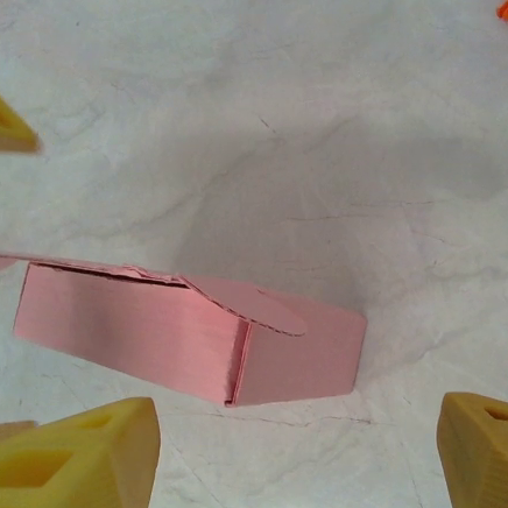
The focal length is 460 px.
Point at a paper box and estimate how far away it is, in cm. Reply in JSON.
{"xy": [228, 343], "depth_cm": 16.3}
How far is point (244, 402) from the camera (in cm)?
16.3
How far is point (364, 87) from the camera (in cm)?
28.0
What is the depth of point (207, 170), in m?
0.333
